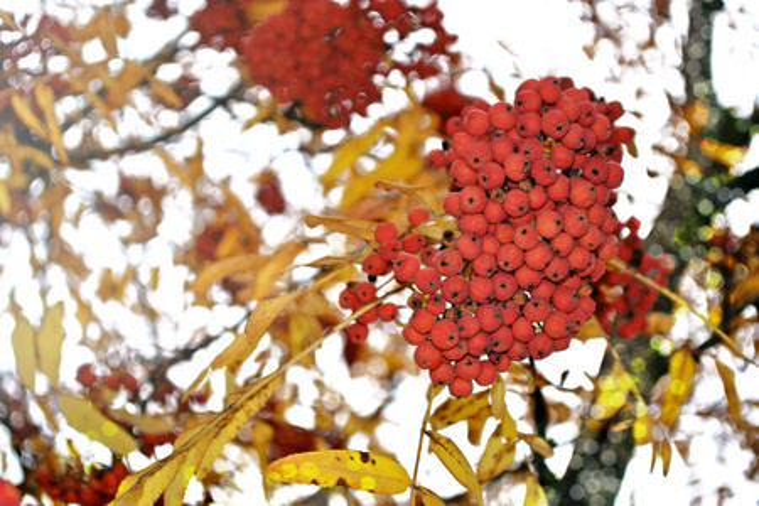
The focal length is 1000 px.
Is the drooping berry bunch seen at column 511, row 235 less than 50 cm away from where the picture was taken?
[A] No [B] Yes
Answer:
B
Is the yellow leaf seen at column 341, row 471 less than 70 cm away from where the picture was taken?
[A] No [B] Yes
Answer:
B
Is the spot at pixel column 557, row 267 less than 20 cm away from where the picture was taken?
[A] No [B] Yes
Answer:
A
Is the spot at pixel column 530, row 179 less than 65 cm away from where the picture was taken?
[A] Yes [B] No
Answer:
A
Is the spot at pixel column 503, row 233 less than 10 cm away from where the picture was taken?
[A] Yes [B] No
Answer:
B
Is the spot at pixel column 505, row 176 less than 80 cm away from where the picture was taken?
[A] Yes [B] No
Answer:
A
